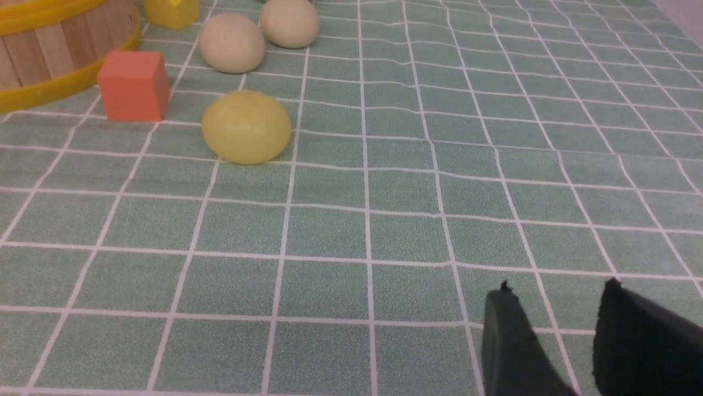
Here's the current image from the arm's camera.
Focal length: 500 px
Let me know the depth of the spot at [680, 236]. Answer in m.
The camera is 0.311 m from the spot at [680, 236].
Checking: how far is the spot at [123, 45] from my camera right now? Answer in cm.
Depth: 39.5 cm.
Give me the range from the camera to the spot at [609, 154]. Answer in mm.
Somewhere near 369 mm.
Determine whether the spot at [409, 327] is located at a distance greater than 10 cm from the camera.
yes
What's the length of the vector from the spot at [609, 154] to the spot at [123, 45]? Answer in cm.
About 38.2 cm, straight-line.
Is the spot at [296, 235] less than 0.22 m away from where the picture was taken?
no
